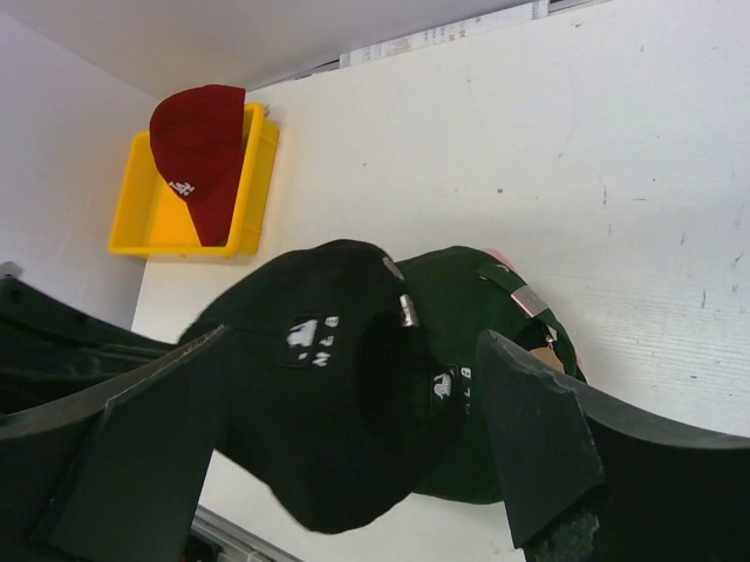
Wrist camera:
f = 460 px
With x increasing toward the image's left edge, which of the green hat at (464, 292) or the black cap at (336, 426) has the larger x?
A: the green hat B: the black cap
B
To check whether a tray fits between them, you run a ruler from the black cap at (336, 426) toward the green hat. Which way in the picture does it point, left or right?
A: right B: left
A
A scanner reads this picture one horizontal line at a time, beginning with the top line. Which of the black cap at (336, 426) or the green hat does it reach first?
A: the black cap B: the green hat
B
